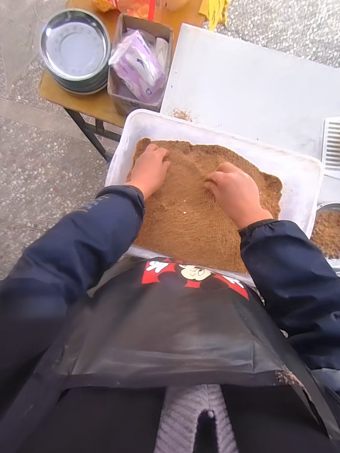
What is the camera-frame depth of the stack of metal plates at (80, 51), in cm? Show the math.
Edge pixels: (76, 8), (76, 94)
Actual size parallel to the image plane ~ 23.9 cm
Size in pixels = 94 - 8 = 86 px
Focal length ~ 220 px
Depth = focal length * actual size / size in pixels = 220 * 23.9 / 86 = 61.1 cm
